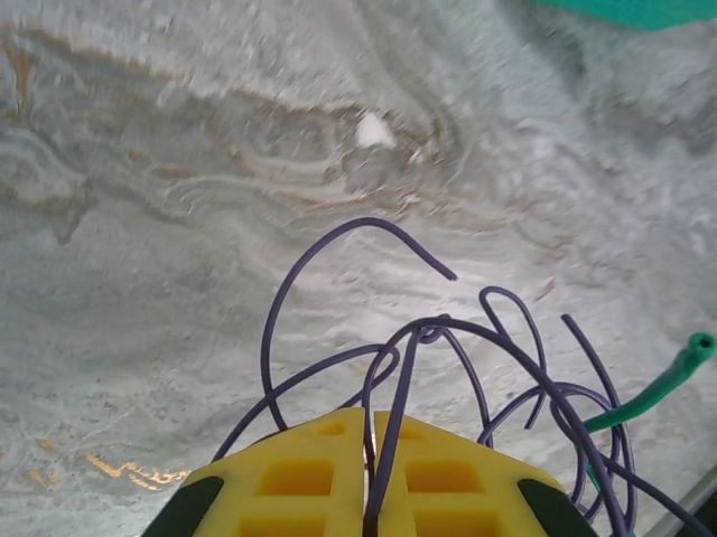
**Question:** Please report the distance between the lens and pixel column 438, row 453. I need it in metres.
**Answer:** 0.071 metres from the camera.

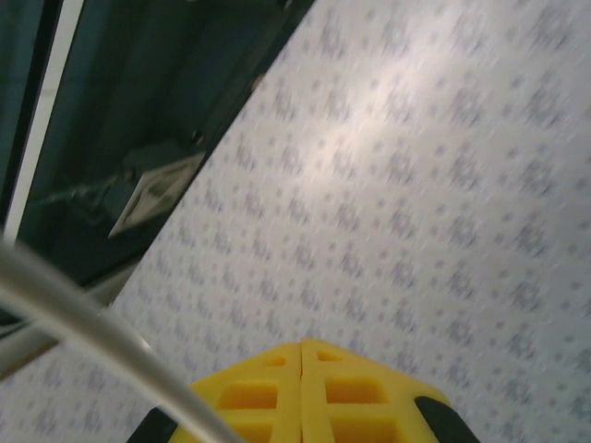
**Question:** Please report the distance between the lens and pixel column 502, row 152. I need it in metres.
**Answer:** 0.467 metres from the camera.

